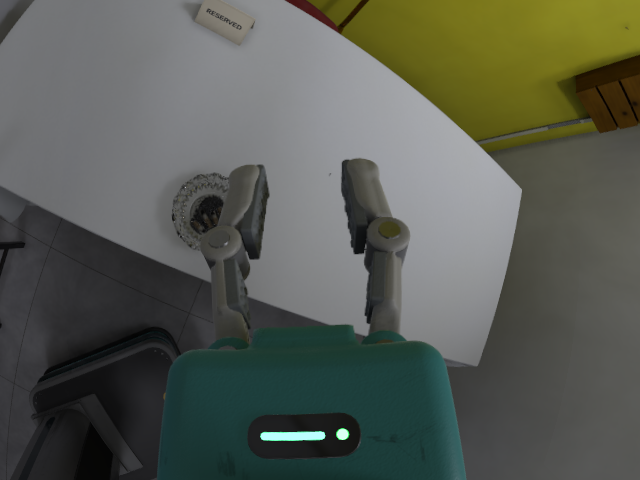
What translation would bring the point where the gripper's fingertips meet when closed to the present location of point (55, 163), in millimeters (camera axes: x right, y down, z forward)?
(-365, -91, 233)

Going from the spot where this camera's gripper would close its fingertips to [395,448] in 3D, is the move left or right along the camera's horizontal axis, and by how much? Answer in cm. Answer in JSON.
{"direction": "right", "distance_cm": 1.8}

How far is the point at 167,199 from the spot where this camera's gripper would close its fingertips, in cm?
37.6

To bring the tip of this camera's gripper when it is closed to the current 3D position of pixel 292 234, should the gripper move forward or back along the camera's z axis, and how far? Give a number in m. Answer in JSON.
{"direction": "forward", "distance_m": 0.395}

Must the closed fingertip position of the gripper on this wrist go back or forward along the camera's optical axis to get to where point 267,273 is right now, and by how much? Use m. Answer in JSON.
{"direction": "forward", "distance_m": 0.377}

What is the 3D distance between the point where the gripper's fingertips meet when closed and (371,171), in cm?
2.6

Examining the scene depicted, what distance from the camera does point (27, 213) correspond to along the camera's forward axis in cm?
88.3

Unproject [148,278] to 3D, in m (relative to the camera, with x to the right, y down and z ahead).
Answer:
(-0.633, 0.142, 1.105)

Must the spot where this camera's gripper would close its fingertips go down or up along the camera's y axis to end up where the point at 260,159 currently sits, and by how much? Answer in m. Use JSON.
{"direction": "up", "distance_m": 0.106}

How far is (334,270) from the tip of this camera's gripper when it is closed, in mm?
435

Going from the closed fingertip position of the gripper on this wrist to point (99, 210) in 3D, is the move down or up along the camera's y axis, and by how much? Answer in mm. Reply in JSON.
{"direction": "up", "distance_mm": 24}

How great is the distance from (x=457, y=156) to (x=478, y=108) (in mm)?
928

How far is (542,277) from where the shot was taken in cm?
110.4

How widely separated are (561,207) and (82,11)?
1622mm

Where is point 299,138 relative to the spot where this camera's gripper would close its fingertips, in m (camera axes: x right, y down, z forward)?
(-0.027, -0.148, 0.398)

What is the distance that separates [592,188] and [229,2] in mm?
1402

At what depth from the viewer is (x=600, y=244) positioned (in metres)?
0.921

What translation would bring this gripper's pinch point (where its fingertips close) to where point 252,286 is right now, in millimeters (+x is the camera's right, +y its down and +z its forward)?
(-95, 86, 367)

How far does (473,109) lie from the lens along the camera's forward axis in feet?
4.575

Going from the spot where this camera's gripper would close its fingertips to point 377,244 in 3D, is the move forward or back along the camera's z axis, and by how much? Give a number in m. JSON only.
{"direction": "back", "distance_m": 0.026}
